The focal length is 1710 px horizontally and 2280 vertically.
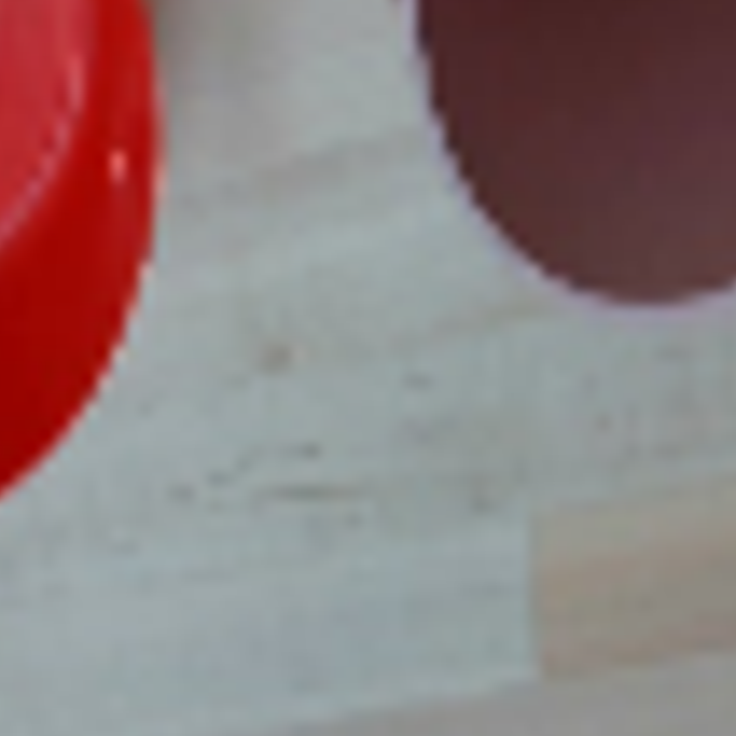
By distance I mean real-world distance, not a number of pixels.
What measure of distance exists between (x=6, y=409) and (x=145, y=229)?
0.043 meters

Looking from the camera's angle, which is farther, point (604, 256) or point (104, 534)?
point (104, 534)

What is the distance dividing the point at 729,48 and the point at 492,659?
14.9cm

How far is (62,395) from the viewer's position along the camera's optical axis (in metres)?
0.318

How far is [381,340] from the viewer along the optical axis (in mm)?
372

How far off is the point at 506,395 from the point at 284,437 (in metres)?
0.049

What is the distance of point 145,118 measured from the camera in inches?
12.14

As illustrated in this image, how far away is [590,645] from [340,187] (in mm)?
106

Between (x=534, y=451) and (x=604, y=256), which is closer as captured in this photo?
(x=604, y=256)

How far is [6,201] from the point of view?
345mm

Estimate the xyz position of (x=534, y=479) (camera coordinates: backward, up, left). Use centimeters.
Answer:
(-38.9, -1.9, -3.7)

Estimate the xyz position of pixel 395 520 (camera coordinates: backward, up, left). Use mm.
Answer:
(-388, -26, -6)

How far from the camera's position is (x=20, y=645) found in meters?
0.387

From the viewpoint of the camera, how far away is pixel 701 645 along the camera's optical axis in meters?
0.411

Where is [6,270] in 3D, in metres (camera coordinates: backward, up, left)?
(-0.342, 0.015, 0.073)

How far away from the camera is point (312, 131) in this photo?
355 millimetres

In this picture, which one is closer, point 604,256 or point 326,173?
point 604,256

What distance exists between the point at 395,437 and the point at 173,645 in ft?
0.208

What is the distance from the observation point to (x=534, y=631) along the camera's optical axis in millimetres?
403

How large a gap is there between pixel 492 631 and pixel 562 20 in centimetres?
12.7

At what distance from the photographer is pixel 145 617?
15.30 inches
